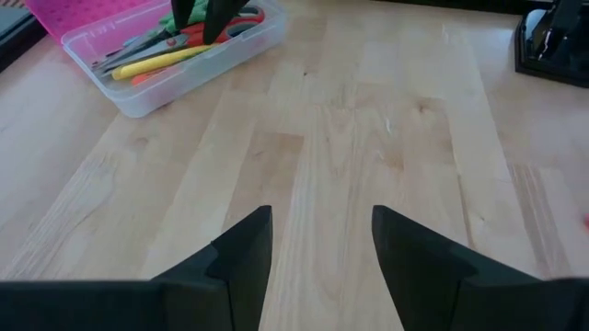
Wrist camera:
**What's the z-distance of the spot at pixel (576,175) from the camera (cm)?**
Roughly 26.2cm

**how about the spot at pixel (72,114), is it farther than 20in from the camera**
No

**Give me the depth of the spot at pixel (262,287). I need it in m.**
Roughly 0.091m

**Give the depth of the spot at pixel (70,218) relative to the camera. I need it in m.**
Roughly 0.231m

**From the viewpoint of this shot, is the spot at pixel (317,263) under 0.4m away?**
Yes

